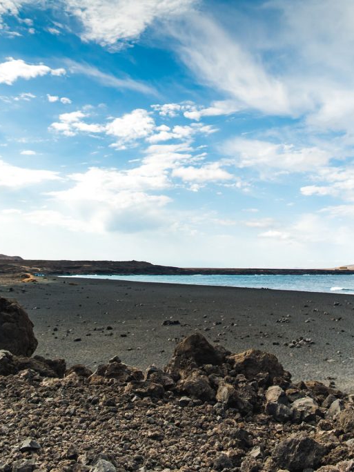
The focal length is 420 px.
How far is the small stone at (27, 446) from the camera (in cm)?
461.3
